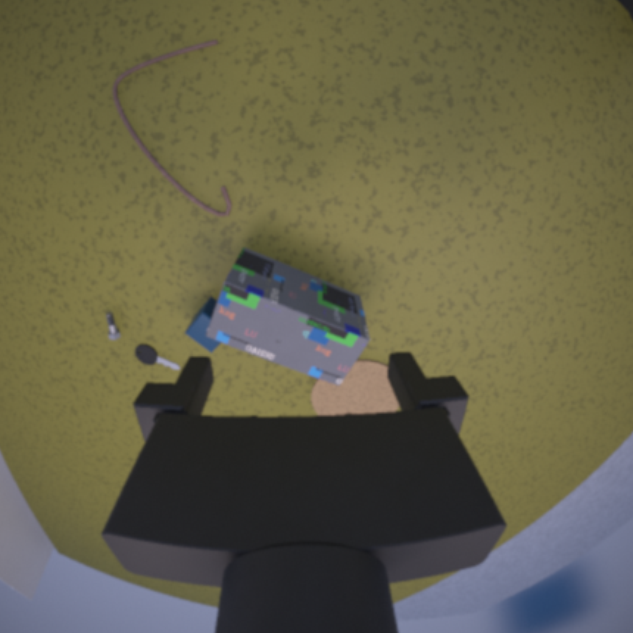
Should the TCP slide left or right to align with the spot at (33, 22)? Left
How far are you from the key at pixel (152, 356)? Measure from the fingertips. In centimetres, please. About 24.8 cm
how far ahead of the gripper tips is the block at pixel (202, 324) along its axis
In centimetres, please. About 12.5 cm
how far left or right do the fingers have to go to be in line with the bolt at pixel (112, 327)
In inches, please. 7.7 in to the left
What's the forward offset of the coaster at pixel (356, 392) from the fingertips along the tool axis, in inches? About 6.3 in
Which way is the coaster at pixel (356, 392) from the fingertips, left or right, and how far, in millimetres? 63 mm to the right
